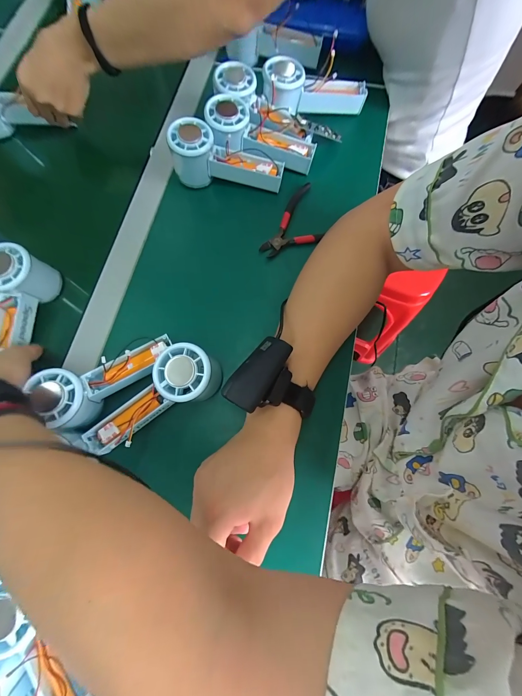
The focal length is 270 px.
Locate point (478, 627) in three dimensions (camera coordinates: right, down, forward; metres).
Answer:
(0.076, 0.098, 0.096)

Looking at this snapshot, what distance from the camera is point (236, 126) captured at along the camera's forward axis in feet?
1.149

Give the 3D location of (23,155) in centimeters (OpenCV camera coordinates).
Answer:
(-40.0, -32.4, 46.1)

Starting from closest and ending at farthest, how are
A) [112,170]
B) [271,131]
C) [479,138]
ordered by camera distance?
[479,138] < [271,131] < [112,170]

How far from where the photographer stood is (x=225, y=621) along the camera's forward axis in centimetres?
10.8

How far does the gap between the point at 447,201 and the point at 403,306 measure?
54.1cm

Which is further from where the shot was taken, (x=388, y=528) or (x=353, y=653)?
(x=388, y=528)

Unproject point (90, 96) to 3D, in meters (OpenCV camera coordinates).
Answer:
(-0.231, -0.341, 0.371)

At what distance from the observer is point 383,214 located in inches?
10.60

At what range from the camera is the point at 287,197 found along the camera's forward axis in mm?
400

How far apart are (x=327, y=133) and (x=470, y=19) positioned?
18.0 centimetres

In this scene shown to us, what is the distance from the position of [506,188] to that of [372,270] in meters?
0.109

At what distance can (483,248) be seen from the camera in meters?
0.228

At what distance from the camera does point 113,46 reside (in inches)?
14.63

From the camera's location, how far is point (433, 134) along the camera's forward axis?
430mm

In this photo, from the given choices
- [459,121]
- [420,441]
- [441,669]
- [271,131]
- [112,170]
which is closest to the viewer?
[441,669]

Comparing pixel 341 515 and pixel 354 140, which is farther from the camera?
pixel 341 515

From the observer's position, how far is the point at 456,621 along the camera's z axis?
10.1 centimetres

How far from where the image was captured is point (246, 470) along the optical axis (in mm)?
236

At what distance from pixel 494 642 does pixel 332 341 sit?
224 mm

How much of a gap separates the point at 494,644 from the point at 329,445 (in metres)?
0.211

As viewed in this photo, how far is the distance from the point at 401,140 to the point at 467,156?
1.003ft

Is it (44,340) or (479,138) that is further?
(44,340)
